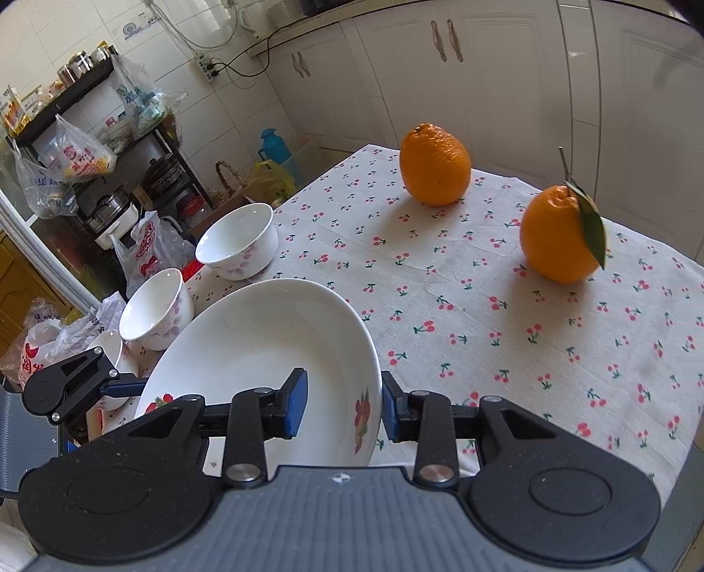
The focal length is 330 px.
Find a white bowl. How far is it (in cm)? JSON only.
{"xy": [250, 227], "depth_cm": 42.0}
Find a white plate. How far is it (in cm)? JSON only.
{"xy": [269, 328], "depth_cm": 19.9}
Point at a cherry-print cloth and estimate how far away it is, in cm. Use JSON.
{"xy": [602, 356], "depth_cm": 19.1}
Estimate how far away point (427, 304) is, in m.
0.283
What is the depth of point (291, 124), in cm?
179.0
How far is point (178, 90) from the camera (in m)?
1.318
